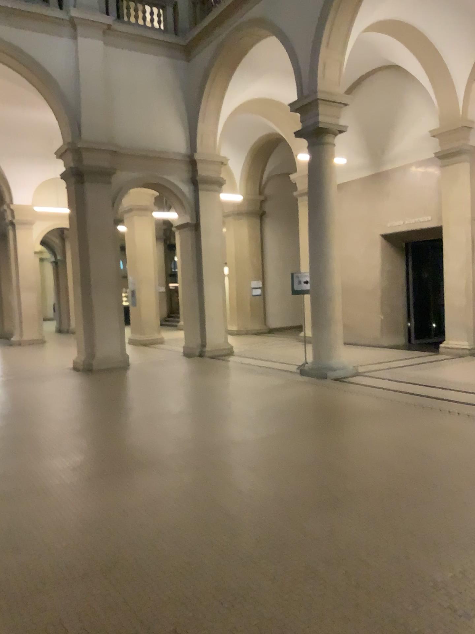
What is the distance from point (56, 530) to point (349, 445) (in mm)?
2661

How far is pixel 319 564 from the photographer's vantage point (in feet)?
9.75

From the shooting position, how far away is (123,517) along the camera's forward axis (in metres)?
3.67

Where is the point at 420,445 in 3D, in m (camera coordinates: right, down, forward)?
(1.69, 1.24, 4.85)

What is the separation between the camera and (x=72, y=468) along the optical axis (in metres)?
4.70

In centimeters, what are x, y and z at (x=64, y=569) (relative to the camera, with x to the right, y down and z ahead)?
(-98, 148, 303)

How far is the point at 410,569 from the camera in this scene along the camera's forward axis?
9.47 ft

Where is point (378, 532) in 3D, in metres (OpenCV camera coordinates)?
(0.89, 1.39, 3.32)

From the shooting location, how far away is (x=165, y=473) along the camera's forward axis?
449 cm

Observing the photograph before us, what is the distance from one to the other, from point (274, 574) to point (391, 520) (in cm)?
100

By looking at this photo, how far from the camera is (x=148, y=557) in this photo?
3119 mm

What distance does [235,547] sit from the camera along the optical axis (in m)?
3.19

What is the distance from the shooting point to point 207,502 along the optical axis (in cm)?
385

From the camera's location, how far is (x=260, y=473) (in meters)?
4.39
